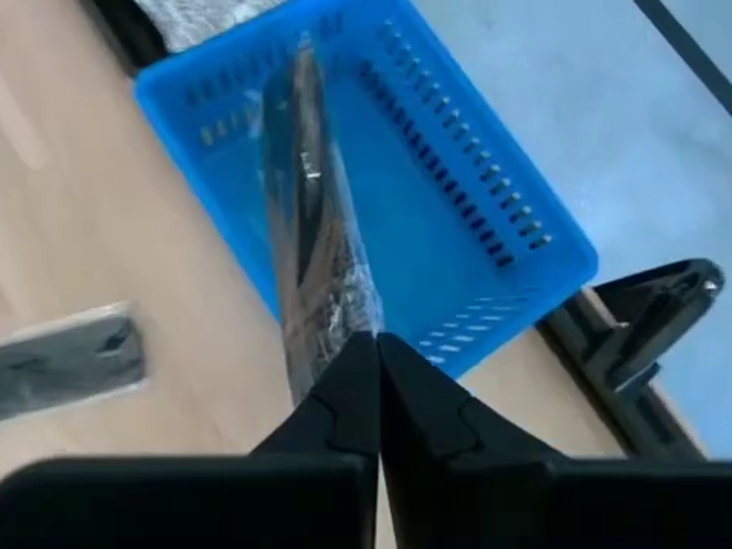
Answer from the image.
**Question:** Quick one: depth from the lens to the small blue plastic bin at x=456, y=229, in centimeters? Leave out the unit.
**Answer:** 24

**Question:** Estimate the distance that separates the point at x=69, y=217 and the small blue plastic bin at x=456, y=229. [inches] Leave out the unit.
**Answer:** 7

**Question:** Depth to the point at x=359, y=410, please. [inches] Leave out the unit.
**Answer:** 3

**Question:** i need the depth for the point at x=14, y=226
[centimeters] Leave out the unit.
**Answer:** 21

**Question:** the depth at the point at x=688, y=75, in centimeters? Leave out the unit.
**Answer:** 138

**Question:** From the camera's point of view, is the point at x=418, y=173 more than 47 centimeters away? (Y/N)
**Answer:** N

